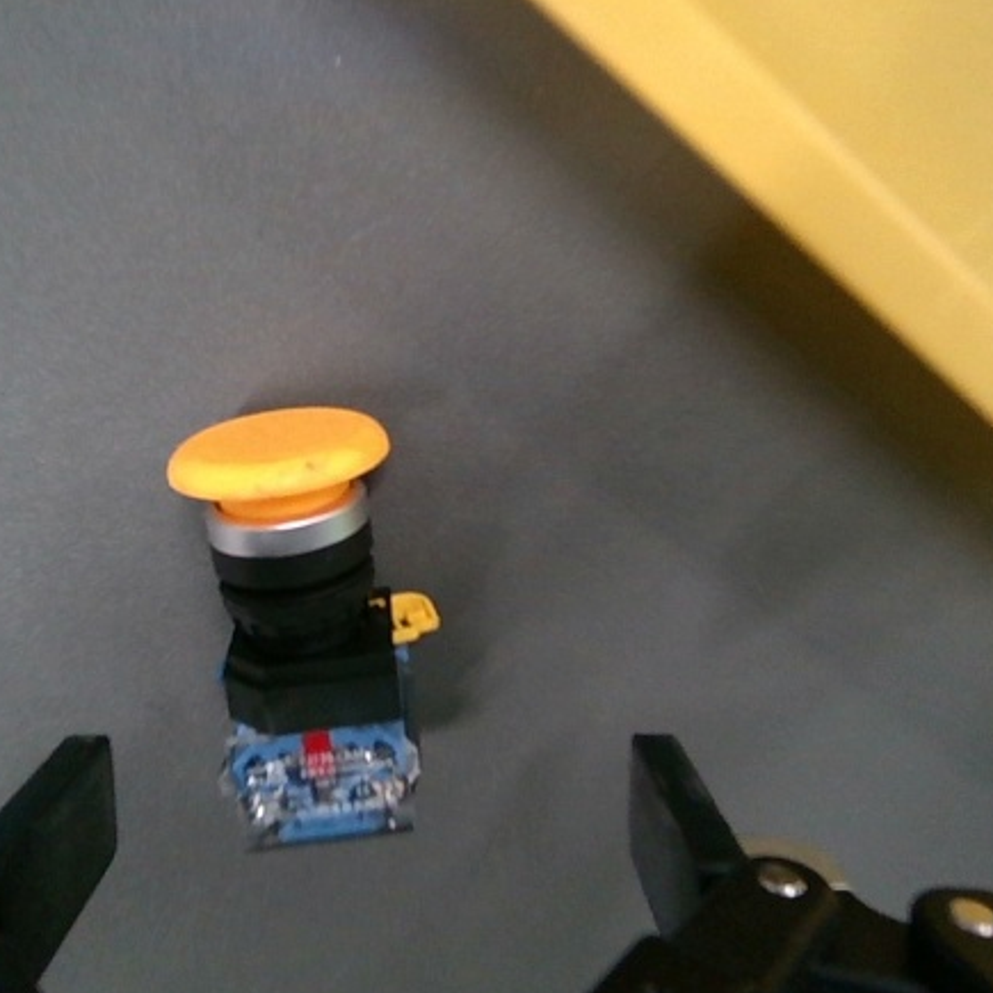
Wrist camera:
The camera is 0.174 meters above the work surface.
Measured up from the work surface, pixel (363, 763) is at 0.027 meters.
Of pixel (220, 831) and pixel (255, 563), pixel (255, 563) is higher.
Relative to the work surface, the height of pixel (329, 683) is 0.027 meters.
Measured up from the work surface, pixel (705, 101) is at 0.034 meters.
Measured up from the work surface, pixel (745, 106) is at 0.033 meters.
